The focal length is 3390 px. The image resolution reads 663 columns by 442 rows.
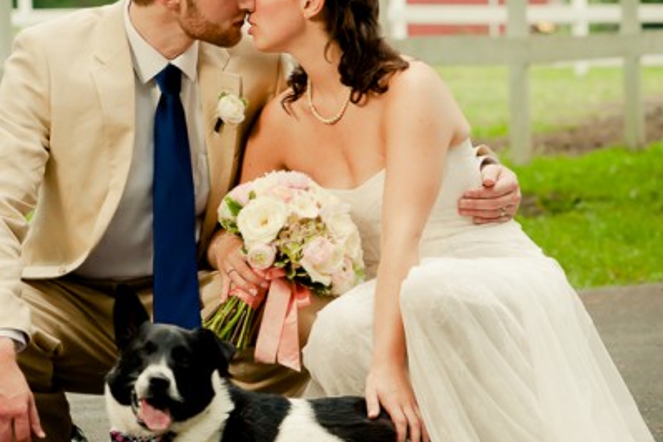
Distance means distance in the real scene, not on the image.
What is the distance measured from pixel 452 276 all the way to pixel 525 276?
1.23 ft

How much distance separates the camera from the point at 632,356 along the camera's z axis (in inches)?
582

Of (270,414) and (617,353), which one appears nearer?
(270,414)

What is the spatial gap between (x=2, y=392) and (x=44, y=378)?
47.4 inches

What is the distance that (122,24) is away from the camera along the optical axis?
1033 centimetres

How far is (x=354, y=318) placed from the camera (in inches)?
382

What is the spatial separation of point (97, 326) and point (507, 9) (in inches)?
664

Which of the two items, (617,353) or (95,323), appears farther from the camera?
(617,353)

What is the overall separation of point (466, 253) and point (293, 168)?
2.03 feet

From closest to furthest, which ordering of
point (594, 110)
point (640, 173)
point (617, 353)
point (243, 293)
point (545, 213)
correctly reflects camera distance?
point (243, 293) < point (617, 353) < point (545, 213) < point (640, 173) < point (594, 110)

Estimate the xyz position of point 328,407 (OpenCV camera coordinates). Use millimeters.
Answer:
(-9, 503, 9127)

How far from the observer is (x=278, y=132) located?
1055cm

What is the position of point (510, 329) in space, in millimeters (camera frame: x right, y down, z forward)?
(502, 304, 9483)

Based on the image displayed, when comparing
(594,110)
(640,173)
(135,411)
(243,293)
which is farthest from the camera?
(594,110)

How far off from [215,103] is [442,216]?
30.9 inches

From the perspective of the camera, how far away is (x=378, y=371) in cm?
927

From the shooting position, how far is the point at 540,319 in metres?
9.61

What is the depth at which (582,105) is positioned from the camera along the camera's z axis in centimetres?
3939

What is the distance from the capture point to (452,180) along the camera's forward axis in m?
10.5

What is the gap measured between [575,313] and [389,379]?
91cm

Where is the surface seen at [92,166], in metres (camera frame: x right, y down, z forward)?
(-0.71, -0.16, 10.11)

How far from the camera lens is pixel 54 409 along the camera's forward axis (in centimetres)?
997
